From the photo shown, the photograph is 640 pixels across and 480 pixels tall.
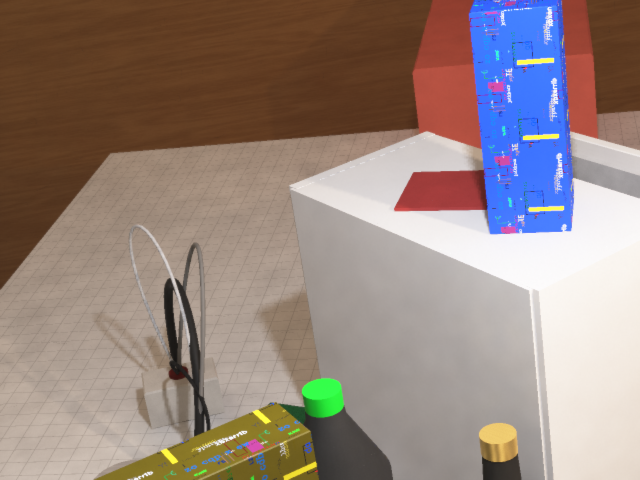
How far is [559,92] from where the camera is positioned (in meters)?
1.04

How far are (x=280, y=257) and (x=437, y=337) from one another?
2.649 feet

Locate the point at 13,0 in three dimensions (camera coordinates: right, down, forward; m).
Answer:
(-0.790, -0.617, 3.280)

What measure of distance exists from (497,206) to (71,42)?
243.1 centimetres

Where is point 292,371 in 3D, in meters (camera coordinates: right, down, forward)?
(-0.035, 0.167, 1.614)

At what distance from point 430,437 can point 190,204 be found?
1.04 meters

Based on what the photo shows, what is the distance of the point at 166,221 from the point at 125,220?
79 mm

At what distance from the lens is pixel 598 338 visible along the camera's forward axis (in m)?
1.06

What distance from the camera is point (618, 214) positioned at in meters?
1.11

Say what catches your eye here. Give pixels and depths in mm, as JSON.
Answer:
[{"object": "tile", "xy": [444, 191], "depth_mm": 1201}]

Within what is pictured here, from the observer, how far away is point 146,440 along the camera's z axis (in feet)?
4.97

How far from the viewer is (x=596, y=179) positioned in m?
1.31

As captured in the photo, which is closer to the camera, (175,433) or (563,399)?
(563,399)

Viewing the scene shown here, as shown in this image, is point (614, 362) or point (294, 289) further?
point (294, 289)

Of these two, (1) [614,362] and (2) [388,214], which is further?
(2) [388,214]

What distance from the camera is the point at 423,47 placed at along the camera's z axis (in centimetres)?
213.8

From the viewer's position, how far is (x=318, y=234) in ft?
4.12

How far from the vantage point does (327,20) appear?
3363 mm
